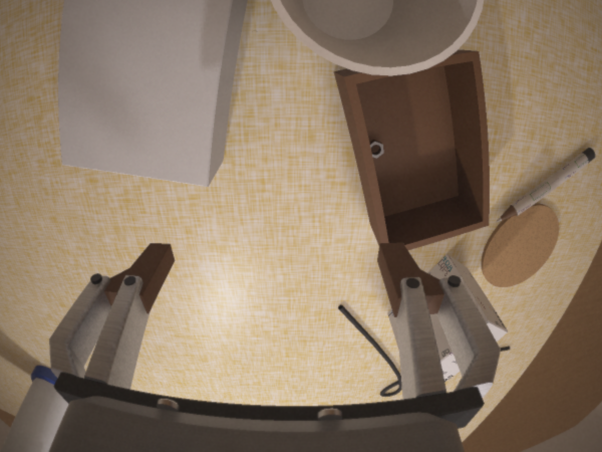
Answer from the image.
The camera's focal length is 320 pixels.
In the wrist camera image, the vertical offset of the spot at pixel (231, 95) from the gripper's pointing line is 4.8 centimeters up.
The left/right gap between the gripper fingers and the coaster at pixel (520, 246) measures 20.3 centimeters to the right.
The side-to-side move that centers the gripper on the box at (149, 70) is 6.1 centimeters to the left.
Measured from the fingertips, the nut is 10.5 centimeters away.
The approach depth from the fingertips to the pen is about 8.7 centimeters.
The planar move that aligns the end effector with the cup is 5.6 centimeters to the right and 9.7 centimeters up.
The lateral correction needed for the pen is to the right.
